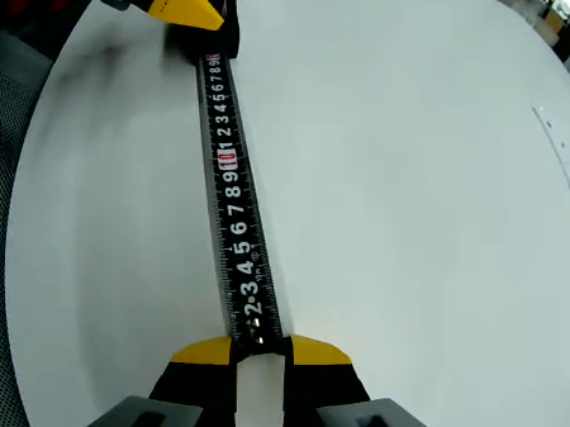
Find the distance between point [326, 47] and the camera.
approx. 20 centimetres
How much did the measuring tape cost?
I can't tell what the tape cost from a photo.
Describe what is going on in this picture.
A black measuring tape with white numbers is stretched out over a white, rounded tabletop. Its near end is at a black and yellow gripper at the bottom of the view. Another black and yellow part is visible near the far end, at the top left.
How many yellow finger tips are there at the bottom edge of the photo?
There are two yellow finger tips at the bottom edge.
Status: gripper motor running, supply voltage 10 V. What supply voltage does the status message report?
The reported supply voltage is 10 V.
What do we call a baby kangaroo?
A joey.
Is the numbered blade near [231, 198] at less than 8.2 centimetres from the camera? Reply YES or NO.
NO
